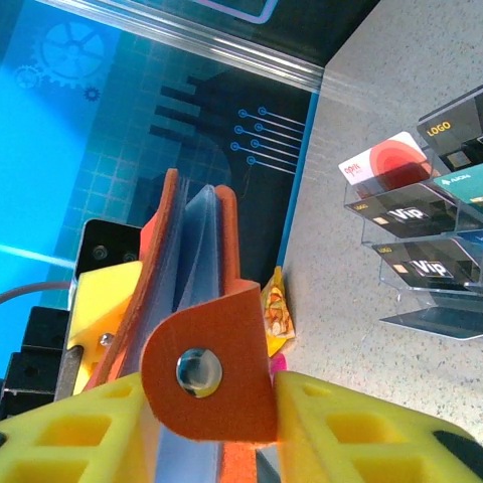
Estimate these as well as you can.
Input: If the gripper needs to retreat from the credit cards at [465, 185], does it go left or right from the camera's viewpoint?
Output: Left.
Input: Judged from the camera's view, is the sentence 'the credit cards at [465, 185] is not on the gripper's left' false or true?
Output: True.
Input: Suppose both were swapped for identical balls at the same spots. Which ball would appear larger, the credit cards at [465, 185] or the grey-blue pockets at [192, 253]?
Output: The grey-blue pockets.
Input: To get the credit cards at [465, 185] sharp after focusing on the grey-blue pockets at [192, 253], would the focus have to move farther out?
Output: Yes.
